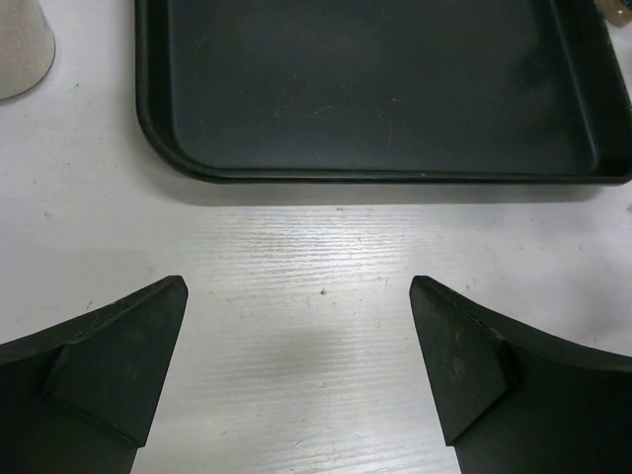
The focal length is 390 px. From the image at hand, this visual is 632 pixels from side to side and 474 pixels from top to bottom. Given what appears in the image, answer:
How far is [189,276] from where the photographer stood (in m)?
0.186

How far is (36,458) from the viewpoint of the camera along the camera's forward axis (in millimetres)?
73

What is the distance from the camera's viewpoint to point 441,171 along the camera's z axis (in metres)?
0.247

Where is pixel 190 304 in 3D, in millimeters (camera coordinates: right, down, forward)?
(-57, 30, 183)

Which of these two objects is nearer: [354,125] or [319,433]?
[319,433]

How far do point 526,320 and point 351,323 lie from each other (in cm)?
12.1

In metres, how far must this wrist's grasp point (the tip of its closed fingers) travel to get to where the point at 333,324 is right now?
0.061

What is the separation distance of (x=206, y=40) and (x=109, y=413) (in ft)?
0.655

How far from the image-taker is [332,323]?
0.202 m

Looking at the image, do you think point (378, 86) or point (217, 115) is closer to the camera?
point (217, 115)

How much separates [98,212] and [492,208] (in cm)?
23.3

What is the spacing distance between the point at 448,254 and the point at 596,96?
0.200 meters

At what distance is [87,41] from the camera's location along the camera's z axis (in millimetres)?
197

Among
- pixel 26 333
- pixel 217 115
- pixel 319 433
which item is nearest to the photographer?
pixel 26 333

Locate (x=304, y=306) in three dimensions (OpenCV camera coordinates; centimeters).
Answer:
(-0.2, 3.3, 20.0)

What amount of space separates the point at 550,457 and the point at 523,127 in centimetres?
26.9

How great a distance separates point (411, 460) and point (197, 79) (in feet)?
0.763

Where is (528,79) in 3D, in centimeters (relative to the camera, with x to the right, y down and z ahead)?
(16.9, -12.5, 29.3)

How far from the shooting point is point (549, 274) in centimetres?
25.5

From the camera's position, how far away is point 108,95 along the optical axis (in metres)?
0.194

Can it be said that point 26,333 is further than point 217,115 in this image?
No

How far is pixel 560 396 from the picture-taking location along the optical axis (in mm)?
61

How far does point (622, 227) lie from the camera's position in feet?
0.946

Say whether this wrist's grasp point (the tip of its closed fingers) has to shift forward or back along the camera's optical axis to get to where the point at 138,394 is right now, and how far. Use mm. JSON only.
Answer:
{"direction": "back", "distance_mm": 39}

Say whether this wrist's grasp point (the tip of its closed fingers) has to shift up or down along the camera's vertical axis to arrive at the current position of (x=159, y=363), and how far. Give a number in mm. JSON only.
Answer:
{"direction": "down", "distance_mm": 23}

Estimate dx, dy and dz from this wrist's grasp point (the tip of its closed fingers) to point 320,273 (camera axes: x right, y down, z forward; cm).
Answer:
(1.1, 0.0, 5.7)

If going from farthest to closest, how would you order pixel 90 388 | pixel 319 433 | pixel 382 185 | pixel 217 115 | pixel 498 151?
pixel 498 151, pixel 382 185, pixel 217 115, pixel 319 433, pixel 90 388
